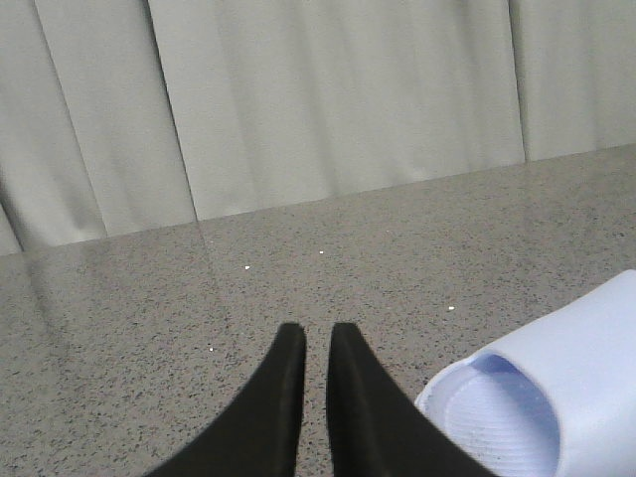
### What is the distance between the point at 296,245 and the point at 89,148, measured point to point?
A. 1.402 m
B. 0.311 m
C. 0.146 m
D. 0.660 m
B.

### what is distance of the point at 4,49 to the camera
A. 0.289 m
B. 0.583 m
B.

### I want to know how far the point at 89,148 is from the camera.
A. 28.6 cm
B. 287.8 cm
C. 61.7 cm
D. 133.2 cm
C.

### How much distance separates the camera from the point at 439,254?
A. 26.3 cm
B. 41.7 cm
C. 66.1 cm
B.

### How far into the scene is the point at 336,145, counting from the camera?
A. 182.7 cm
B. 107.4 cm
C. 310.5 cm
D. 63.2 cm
D.

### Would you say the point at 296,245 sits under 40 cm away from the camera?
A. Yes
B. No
B.

